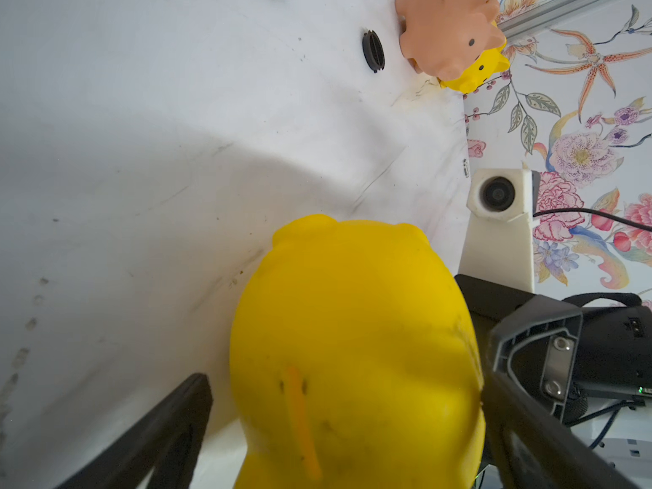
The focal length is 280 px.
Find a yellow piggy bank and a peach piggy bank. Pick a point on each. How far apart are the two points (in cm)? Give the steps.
Yellow piggy bank: at (357, 377), depth ≈ 8.2 cm
Peach piggy bank: at (447, 12), depth ≈ 30.8 cm
Offset in the image plane ≈ 28.2 cm
Depth offset = 30.8 − 8.2 = 22.6 cm
Straight-line distance = √(offset in the image plane² + depth offset²) = √(28.2² + 22.6²) = 36.1 cm
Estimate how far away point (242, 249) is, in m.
0.14
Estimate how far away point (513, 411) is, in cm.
8.0
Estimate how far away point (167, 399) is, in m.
0.08
